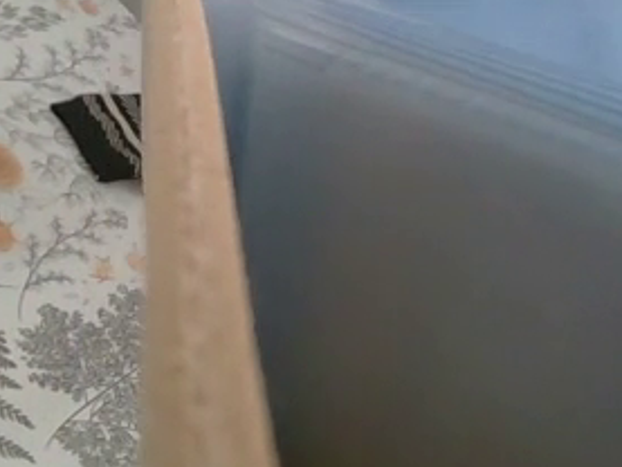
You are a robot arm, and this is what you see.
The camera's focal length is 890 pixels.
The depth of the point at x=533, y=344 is 8cm.
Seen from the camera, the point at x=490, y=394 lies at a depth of 8cm.
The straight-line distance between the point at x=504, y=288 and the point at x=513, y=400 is 1cm.
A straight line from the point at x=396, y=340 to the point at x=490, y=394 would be 1cm long.
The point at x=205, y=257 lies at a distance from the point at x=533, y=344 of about 3cm.
